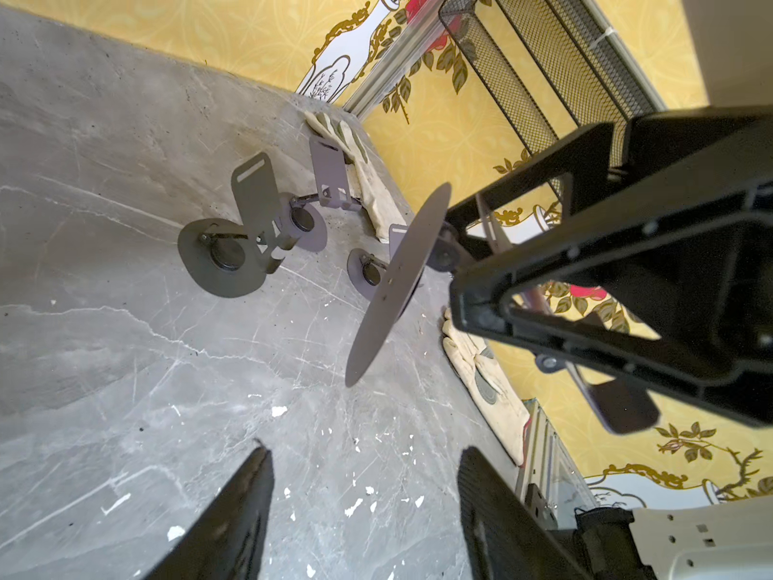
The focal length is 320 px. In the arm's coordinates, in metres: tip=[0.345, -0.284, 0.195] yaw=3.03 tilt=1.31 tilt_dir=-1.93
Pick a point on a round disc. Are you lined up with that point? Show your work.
Round disc: pixel (231, 284)
Where the gripper would land if lowered straight down: (156, 532)
Gap right in the picture ~ -0.006 m, after correcting for the viewing angle (in raw pixels, the point is right of the landing spot)
Gap up in the picture ~ 0.178 m
Picture right, in the arm's axes = (cos(yaw), sin(yaw)) = (cos(3.03), sin(3.03)) = (-0.994, 0.111)
Picture up, in the arm's axes = (-sin(yaw), cos(yaw)) = (-0.111, -0.994)
Move = gap right * picture right + gap up * picture up = -0.006 * (-0.994, 0.111) + 0.178 * (-0.111, -0.994) = (-0.014, -0.178) m
Target = tip + move = (0.345, -0.284) + (-0.014, -0.178) = (0.331, -0.462) m
Length of the move = sqrt((-0.014)**2 + (-0.178)**2) = 0.179 m
Lined up (within 0.02 m)? 0.179 >= 0.02, so no
